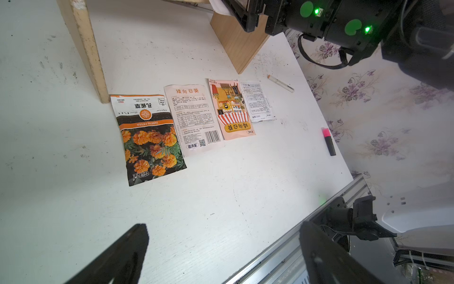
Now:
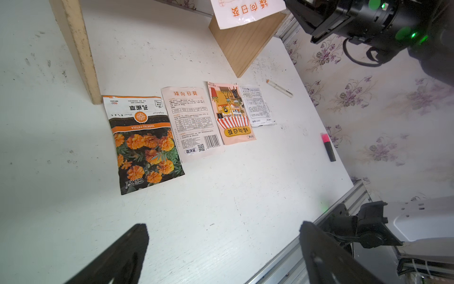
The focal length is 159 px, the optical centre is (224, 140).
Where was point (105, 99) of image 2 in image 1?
[112, 98]
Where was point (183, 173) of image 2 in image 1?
[185, 167]
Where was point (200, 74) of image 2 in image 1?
[201, 72]
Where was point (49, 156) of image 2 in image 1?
[64, 151]
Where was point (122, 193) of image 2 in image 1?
[130, 184]
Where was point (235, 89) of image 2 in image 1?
[235, 86]
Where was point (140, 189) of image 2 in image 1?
[146, 181]
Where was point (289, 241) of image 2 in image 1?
[285, 230]
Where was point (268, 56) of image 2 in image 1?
[269, 51]
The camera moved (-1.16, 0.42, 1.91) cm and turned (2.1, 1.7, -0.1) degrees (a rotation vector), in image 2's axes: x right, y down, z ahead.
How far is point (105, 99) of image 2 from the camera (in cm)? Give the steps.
In image 1: (112, 98)
Lens distortion: small
Without the rotation = (112, 98) rotated by (-2.1, -1.7, 0.1) degrees = (106, 103)
Parallax in y = 103 − 99 = 4 px, too small to triangulate
Depth by eye ≈ 29.7 cm
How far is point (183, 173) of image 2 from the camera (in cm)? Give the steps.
In image 1: (185, 167)
Lens distortion: small
Without the rotation = (185, 167) rotated by (-2.1, -1.7, 0.1) degrees = (180, 173)
Parallax in x = 180 − 183 = -3 px, too small to triangulate
Depth by eye ≈ 32.4 cm
